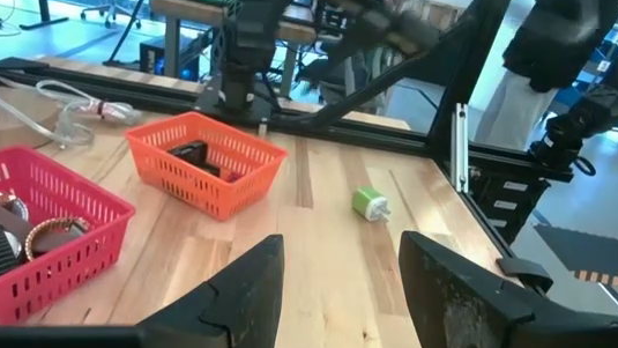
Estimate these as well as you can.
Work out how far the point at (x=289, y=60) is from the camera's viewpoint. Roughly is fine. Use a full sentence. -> The point at (x=289, y=60) is at a depth of 2081 millimetres.
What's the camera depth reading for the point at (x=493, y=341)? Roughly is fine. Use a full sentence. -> The camera is separated from the point at (x=493, y=341) by 61 millimetres.
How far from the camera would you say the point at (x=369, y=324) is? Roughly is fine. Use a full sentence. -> The camera is separated from the point at (x=369, y=324) by 317 millimetres.
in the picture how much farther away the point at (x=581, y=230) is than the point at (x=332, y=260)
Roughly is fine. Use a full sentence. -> The distance from the camera to the point at (x=581, y=230) exceeds that to the point at (x=332, y=260) by 2020 millimetres.
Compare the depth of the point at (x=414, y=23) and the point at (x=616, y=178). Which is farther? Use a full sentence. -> Of the point at (x=414, y=23) and the point at (x=616, y=178), the more distant from the viewpoint is the point at (x=616, y=178).
